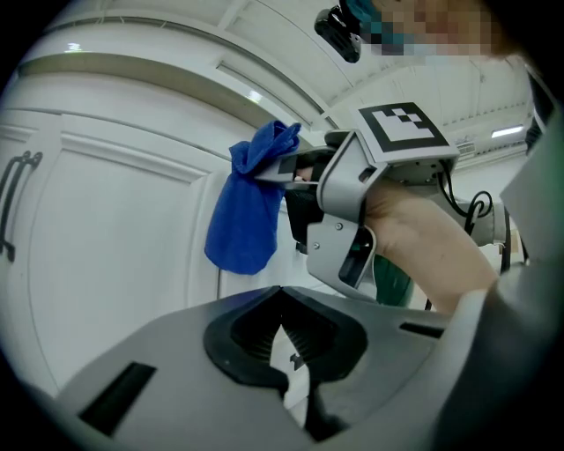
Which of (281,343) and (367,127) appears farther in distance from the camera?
(281,343)

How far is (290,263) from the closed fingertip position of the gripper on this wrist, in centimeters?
11.3

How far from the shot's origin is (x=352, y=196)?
0.09 metres

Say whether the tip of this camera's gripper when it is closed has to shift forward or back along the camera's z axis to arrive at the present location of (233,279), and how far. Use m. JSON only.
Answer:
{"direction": "forward", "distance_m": 0.039}

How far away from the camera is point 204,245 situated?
5.35 inches

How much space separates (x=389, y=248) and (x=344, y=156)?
3.51 inches

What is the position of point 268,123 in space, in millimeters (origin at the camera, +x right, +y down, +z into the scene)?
(-13, -117, 135)

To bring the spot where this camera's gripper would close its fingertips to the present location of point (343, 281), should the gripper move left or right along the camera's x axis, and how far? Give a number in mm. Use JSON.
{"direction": "right", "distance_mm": 45}

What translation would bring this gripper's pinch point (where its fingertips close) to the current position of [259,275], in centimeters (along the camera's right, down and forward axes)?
(-3.6, 2.0, 6.7)

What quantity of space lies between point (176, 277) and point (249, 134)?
0.23 meters

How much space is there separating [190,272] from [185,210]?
69mm

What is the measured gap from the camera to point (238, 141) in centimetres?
18.5

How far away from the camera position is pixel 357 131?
0.289ft

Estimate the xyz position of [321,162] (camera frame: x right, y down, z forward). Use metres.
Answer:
(0.040, -0.058, 0.118)

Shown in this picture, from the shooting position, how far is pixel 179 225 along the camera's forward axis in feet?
0.41

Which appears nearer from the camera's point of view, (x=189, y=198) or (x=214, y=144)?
(x=189, y=198)

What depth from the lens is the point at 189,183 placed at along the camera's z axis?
136 millimetres

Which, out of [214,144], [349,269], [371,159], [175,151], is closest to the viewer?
[371,159]

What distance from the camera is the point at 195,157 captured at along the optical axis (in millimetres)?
140

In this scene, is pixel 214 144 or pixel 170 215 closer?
pixel 170 215

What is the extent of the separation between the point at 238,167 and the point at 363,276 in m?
0.16

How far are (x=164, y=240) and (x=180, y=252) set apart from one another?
0.02m

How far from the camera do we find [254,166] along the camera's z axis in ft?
0.45

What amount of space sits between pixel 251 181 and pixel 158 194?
10.5cm

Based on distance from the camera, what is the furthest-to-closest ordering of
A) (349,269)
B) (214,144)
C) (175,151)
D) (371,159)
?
(214,144)
(175,151)
(349,269)
(371,159)

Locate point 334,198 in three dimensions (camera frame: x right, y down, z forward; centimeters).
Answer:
(4.2, -1.8, 9.6)

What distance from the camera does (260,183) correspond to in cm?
14.8
